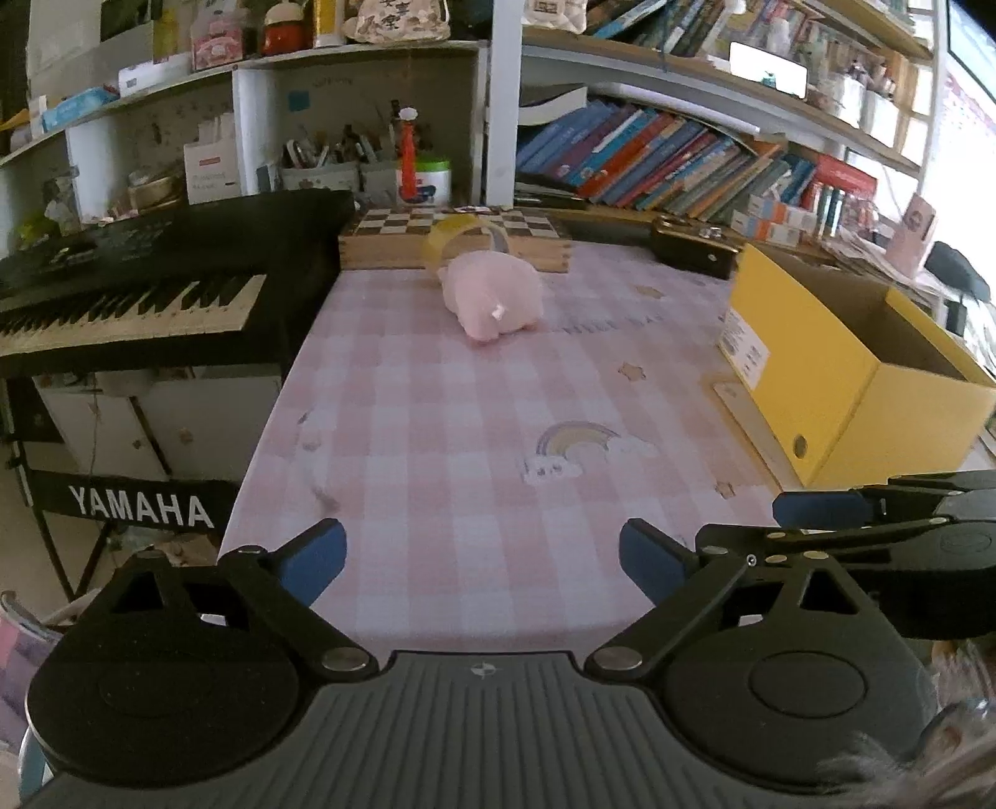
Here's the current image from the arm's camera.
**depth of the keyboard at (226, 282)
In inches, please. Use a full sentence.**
Along the camera's viewing axis, the keyboard at (226, 282) is 18.7 inches out.

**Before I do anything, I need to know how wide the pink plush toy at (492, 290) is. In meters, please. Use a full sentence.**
To grasp the pink plush toy at (492, 290), the gripper must open about 0.087 meters.

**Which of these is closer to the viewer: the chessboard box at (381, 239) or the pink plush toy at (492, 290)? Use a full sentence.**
Of the chessboard box at (381, 239) and the pink plush toy at (492, 290), the one in front from the camera's view is the pink plush toy.

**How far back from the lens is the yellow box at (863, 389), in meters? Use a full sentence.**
The yellow box at (863, 389) lies at roughly 0.227 meters from the camera.

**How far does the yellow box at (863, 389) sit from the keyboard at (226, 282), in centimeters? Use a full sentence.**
The actual distance between the keyboard at (226, 282) and the yellow box at (863, 389) is close to 62.0 centimeters.

